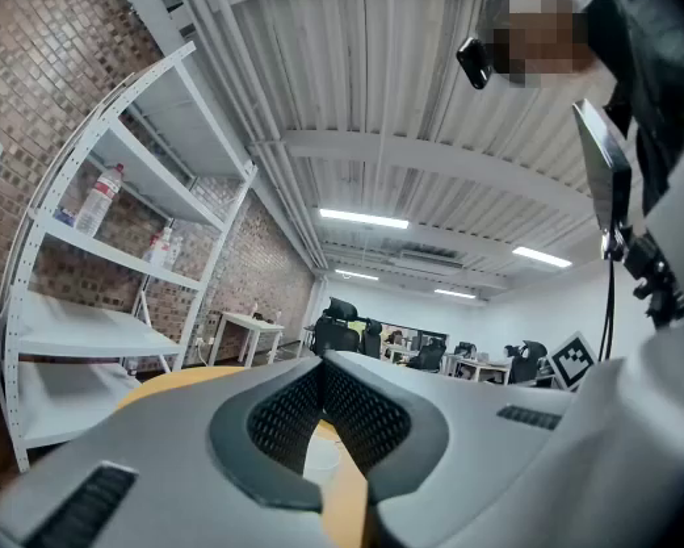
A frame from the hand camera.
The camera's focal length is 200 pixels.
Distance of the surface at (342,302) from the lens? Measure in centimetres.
158.7 centimetres.
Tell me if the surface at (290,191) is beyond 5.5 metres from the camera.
No.
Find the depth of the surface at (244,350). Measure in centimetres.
254.2 centimetres.
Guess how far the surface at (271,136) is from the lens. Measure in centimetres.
166.3 centimetres.
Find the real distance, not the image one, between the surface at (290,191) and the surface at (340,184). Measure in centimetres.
70.7 centimetres.
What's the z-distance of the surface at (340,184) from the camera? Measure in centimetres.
262.0 centimetres.
